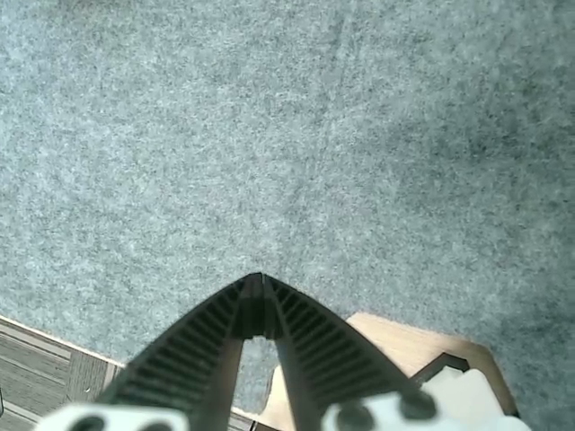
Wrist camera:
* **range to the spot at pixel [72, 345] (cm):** 29.2
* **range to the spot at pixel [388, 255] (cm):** 23.2
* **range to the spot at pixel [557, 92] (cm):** 20.5
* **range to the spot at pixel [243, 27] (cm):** 23.4
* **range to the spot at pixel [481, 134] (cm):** 21.5
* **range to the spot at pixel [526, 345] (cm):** 22.1
